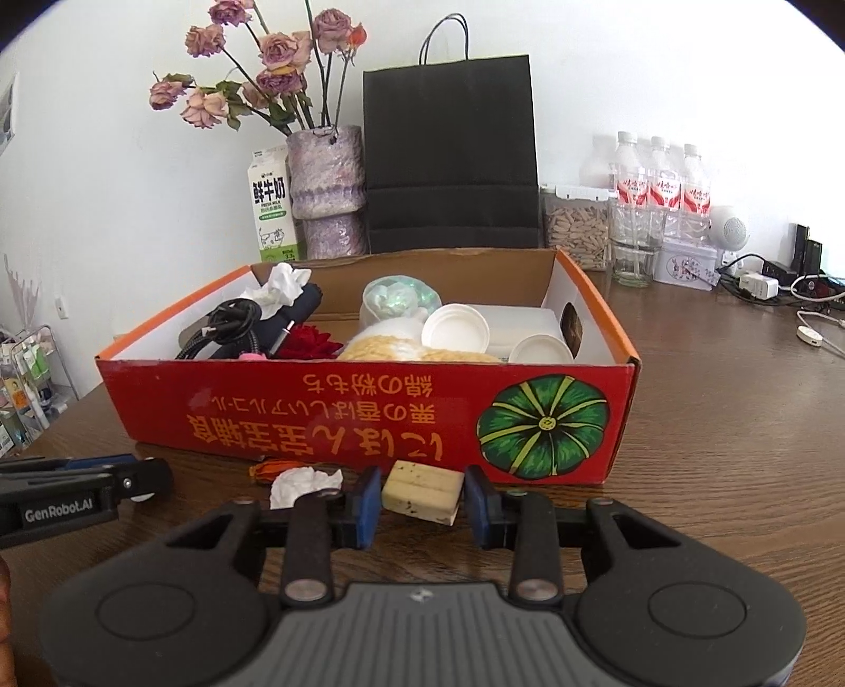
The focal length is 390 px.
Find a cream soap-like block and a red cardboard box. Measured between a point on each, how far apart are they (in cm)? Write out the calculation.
Cream soap-like block: at (422, 488), depth ≈ 13.5 cm
Red cardboard box: at (296, 407), depth ≈ 18.4 cm
Difference across the image ≈ 6.6 cm
Depth difference = 18.4 − 13.5 = 4.9 cm
Distance = √(difference across the image² + depth difference²) = √(6.6² + 4.9²) = 8.2 cm
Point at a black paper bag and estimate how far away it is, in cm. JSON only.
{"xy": [449, 158], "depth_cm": 49.8}
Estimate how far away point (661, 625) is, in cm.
4.1
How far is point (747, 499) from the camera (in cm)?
15.4
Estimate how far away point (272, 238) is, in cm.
62.7
